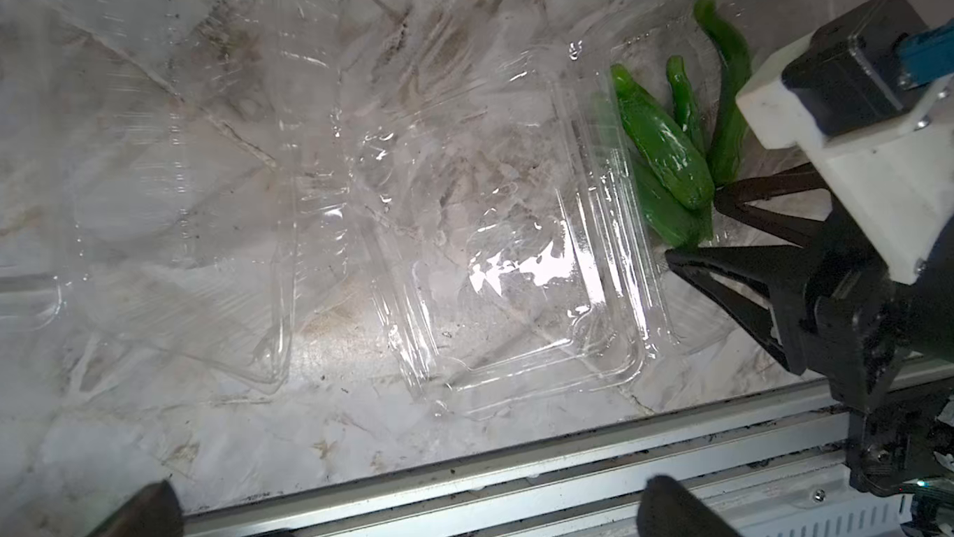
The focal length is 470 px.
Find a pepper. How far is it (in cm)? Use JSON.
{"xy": [674, 157], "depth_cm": 26.5}
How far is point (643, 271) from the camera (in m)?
0.303
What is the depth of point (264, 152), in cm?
25.1
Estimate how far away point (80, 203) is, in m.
0.241
